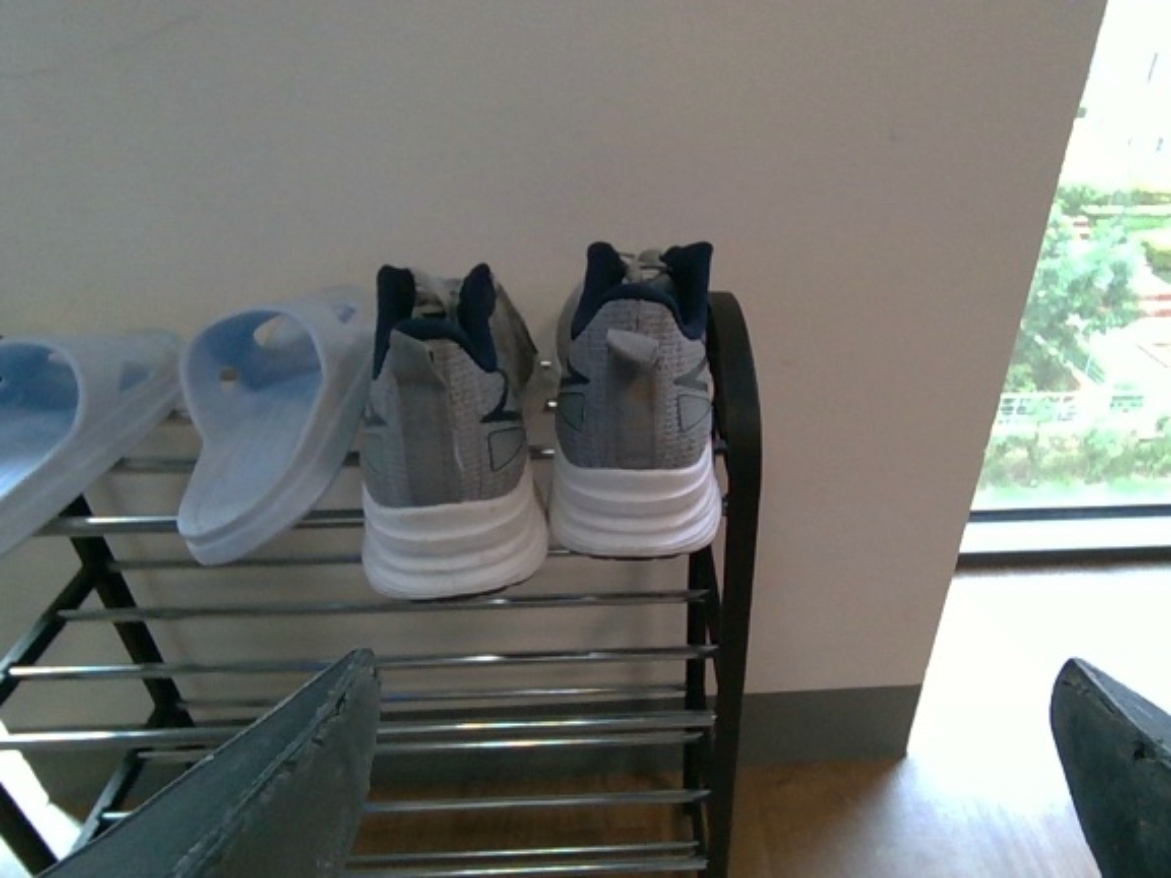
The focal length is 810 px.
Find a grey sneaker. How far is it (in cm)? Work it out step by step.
Pixel: (450, 503)
Edges: (448, 282), (455, 595)
Apparent span = √((455 - 448)² + (595 - 282)²) = 313 px
True span ≈ 14.1 cm
Distance = focal length × true span / apparent span = 810 × 14.1 / 313 = 36.5 cm
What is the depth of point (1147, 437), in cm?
125.9
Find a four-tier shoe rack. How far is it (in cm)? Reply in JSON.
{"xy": [675, 848], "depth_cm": 74.7}
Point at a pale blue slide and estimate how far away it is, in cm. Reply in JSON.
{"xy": [84, 397], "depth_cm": 39.9}
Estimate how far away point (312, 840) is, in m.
0.08
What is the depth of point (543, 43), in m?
0.46
